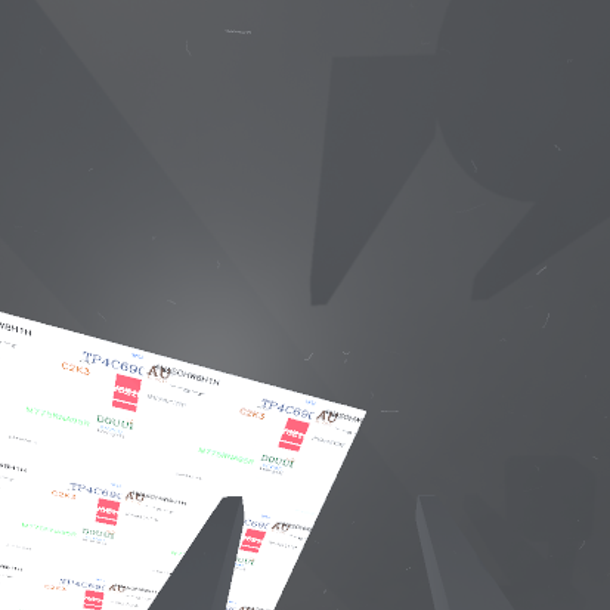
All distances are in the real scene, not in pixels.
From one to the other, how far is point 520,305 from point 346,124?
0.385 ft

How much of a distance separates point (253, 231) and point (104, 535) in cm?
22.0

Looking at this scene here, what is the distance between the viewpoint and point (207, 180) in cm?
18.4

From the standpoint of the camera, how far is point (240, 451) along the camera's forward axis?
23.6 centimetres

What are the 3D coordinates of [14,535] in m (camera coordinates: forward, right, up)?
(0.263, -0.183, -0.146)

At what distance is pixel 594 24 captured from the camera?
160 millimetres

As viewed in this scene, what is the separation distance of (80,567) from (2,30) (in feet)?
0.971

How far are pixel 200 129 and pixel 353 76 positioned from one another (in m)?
0.063

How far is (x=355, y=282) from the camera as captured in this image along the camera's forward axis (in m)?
0.198

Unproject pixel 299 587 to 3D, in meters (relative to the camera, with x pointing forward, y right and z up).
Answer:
(0.280, -0.004, -0.201)

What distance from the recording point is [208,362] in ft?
0.707

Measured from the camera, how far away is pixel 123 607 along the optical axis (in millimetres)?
289

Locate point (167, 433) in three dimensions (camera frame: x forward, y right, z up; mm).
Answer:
(232, -76, -72)

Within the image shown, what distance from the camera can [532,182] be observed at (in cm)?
18.0

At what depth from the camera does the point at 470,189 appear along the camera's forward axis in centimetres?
18.2

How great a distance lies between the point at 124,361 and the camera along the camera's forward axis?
0.216m
